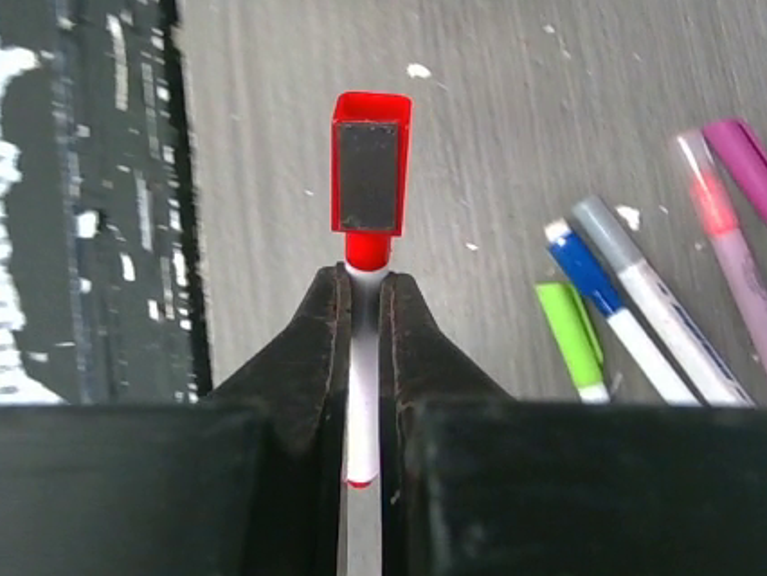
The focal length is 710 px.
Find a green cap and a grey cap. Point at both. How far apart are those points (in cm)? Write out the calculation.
Green cap: pixel (569, 321), depth ≈ 26.8 cm
Grey cap: pixel (596, 220), depth ≈ 26.8 cm
Difference in the image plane ≈ 4.0 cm
Depth difference = 26.8 − 26.8 = 0.0 cm
Straight-line distance = √(difference in the image plane² + depth difference²) = √(4.0² + 0.0²) = 4.0 cm
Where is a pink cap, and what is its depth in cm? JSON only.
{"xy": [733, 141], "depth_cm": 25.6}
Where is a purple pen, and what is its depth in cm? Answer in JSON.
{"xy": [708, 195], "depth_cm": 25.7}
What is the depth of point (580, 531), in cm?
3.1
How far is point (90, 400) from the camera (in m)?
0.348
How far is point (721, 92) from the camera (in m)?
0.268
